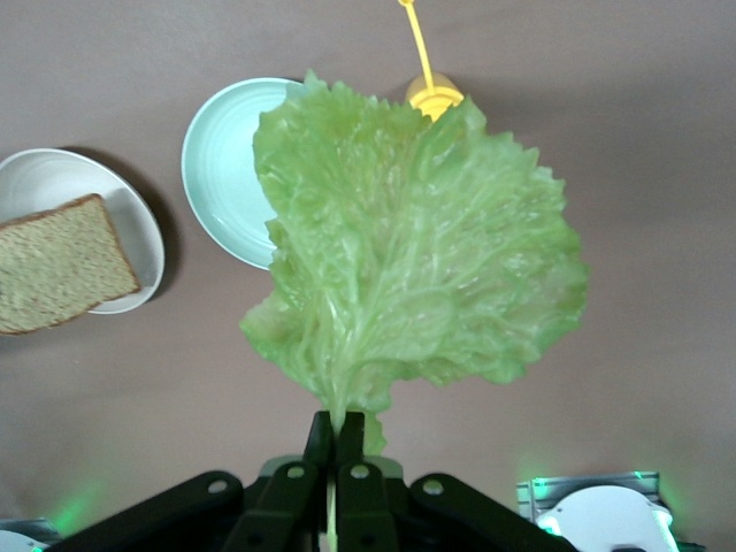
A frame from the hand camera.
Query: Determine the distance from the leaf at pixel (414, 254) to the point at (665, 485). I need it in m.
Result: The leaf at pixel (414, 254) and the point at (665, 485) sit about 0.719m from each other.
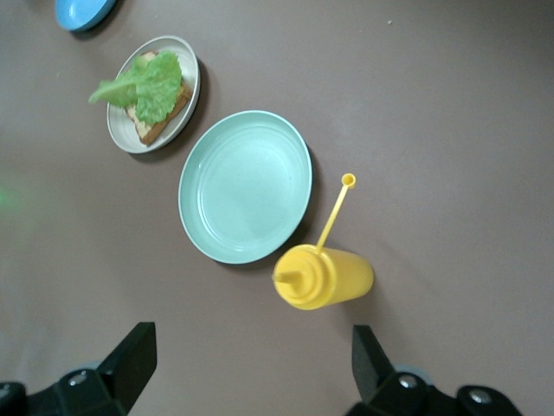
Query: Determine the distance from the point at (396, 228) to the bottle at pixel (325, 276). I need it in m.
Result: The point at (396, 228) and the bottle at pixel (325, 276) sit about 0.154m from each other.
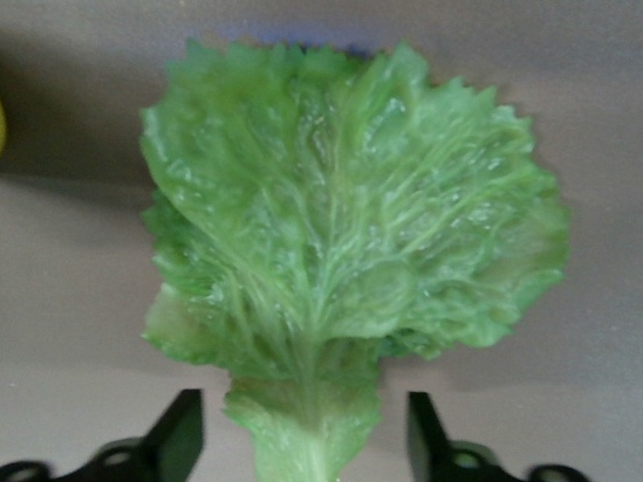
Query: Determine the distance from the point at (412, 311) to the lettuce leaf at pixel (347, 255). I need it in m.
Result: The point at (412, 311) and the lettuce leaf at pixel (347, 255) sit about 0.024m from each other.
